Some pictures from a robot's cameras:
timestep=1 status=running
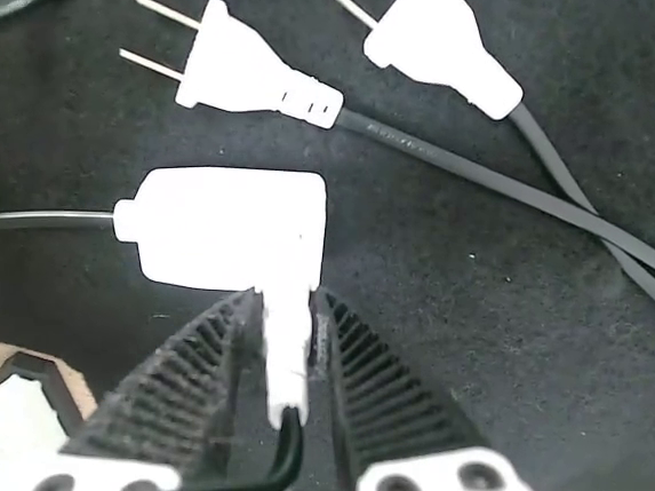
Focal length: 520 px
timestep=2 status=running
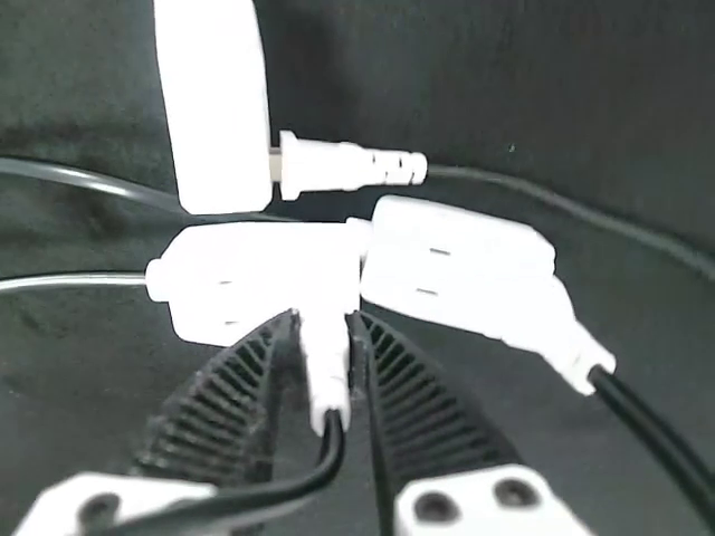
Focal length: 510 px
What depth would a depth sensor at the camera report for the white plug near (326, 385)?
roughly 11.6 centimeters
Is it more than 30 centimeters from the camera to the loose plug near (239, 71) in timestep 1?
no
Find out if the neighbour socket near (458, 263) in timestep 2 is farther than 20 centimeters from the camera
no
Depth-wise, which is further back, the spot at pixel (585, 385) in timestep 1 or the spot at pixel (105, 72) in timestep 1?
the spot at pixel (585, 385) in timestep 1
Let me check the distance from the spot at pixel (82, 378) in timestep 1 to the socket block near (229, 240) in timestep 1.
roughly 9.7 centimeters
